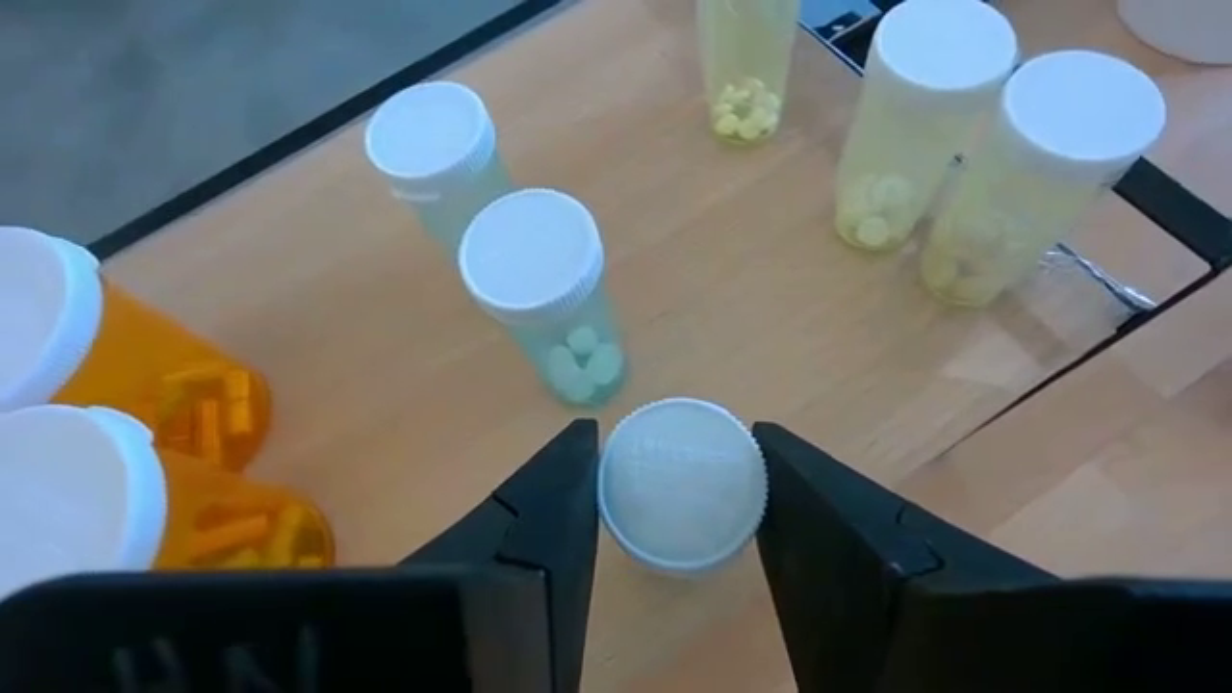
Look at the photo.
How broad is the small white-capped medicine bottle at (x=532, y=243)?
23mm
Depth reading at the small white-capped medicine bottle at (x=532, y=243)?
118mm
